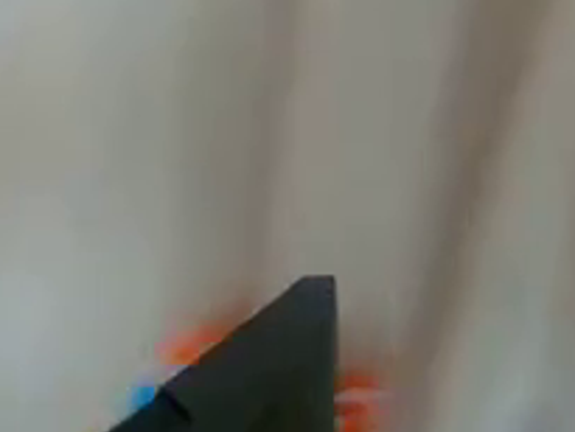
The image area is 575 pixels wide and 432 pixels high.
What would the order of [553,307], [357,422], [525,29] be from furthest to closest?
[357,422] → [553,307] → [525,29]

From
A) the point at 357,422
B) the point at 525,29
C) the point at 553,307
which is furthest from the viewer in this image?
the point at 357,422

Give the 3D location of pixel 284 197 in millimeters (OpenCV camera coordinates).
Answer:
(0, -6, 301)

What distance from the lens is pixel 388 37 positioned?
0.272m

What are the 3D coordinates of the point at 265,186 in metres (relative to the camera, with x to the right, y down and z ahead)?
(-0.007, -0.010, 0.302)

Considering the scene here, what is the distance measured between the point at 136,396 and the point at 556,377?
153 mm

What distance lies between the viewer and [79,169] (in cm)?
32.2

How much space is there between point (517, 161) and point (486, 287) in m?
0.044

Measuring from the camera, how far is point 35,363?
356 mm

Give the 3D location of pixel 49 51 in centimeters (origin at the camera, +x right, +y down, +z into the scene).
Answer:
(-7.9, -5.5, 31.0)

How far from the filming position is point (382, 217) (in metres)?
0.292

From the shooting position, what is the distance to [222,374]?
0.081 meters

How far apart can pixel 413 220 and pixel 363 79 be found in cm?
4.8

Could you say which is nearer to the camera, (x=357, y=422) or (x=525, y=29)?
(x=525, y=29)

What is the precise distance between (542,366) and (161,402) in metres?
0.238

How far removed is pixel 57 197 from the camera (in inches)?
12.94

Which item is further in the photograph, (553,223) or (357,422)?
(357,422)

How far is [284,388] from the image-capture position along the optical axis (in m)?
0.077

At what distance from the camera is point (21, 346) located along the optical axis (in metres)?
0.356

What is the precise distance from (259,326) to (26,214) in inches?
10.19

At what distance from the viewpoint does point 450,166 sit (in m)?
0.280

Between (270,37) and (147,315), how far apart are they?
0.112 meters
